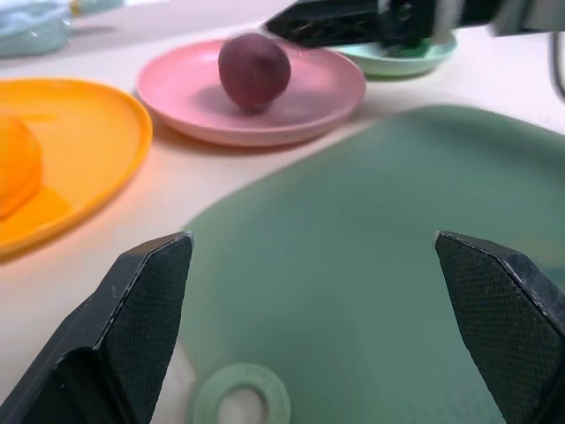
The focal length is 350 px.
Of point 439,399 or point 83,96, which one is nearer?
point 439,399

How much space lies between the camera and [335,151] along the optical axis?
0.858ft

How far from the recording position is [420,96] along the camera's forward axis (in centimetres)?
33.8

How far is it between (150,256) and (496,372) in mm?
79

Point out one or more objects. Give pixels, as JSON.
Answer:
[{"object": "small ring", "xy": [239, 410]}]

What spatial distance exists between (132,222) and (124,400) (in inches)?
6.19

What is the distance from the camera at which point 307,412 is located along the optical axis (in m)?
0.126

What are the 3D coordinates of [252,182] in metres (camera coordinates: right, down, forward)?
(-0.020, -0.021, 0.232)

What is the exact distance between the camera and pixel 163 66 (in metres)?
0.326

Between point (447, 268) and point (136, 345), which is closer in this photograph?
point (136, 345)

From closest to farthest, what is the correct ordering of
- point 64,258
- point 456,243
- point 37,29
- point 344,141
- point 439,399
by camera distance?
point 456,243 → point 439,399 → point 64,258 → point 344,141 → point 37,29

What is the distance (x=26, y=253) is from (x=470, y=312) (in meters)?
0.210

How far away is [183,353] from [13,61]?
42.8 centimetres

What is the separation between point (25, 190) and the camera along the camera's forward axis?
197 millimetres

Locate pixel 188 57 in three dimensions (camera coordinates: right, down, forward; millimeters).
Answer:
(-95, -157, 349)

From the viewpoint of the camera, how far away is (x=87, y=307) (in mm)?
63

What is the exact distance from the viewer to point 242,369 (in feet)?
0.451

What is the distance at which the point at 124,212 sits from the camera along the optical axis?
21.0 cm
